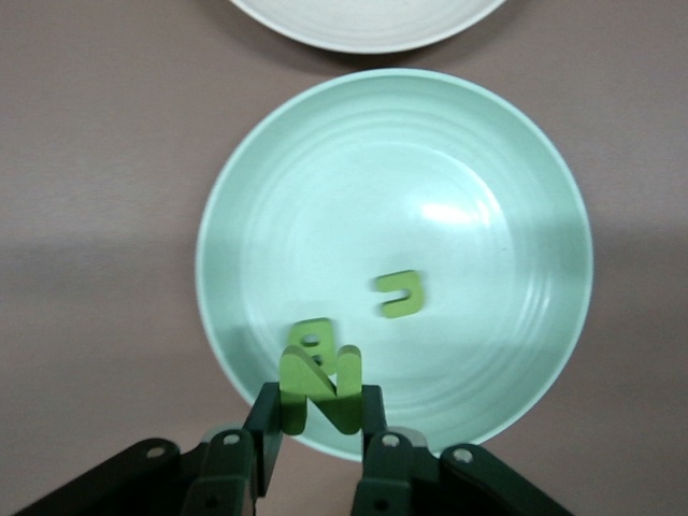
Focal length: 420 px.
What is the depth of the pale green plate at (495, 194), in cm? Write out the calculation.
True size ≈ 19.6 cm
Edges: (208, 202), (588, 302)
Size in pixels = √((588 - 208)² + (302 - 202)²) = 393 px
Depth = focal length · true size / size in pixels = 420 · 19.6 / 393 = 20.9 cm
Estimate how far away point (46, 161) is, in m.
0.224
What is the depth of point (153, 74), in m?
0.222
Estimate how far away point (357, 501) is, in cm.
8.6
